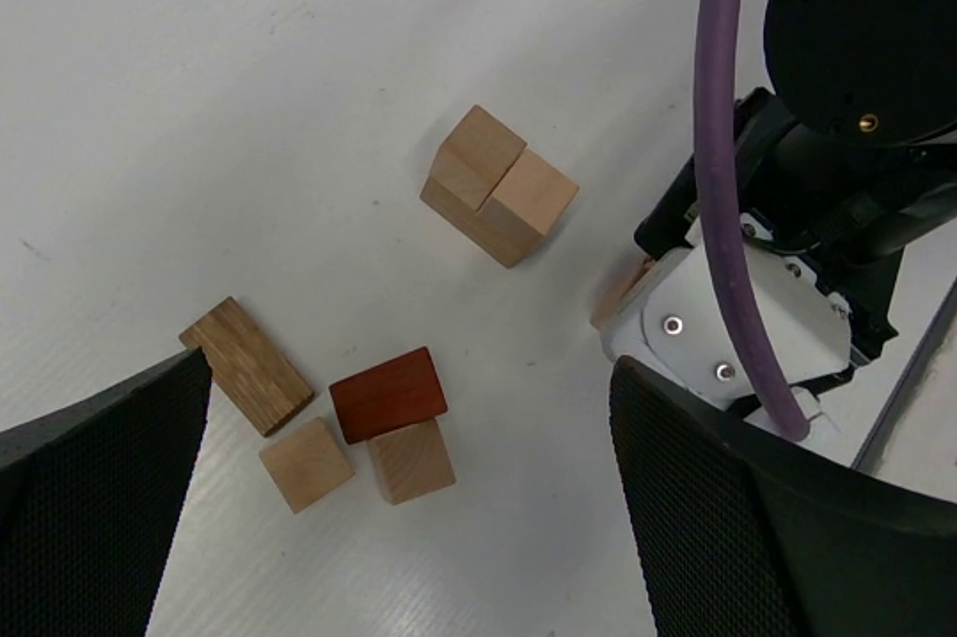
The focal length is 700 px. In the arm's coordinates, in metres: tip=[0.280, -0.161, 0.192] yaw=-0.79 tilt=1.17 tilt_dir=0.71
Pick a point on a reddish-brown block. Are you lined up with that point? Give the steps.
Reddish-brown block: at (396, 394)
Going straight down, the gripper lands at: (360, 428)
Gap right in the picture ≈ 0.015 m
Gap up in the picture ≈ 0.014 m
Picture right, in the arm's axes = (cos(yaw), sin(yaw)) = (cos(-0.79), sin(-0.79)) = (0.704, -0.710)
Picture up, in the arm's axes = (-sin(yaw), cos(yaw)) = (0.710, 0.704)
Move = gap right * picture right + gap up * picture up = 0.015 * (0.704, -0.710) + 0.014 * (0.710, 0.704) = (0.020, -0.001) m
Target = tip + move = (0.280, -0.161) + (0.020, -0.001) = (0.300, -0.162) m
Length of the move = sqrt(0.020^2 + (-0.001)^2) = 0.02002 m
Lined up (within 0.02 m)? 0.02002 >= 0.02, so no
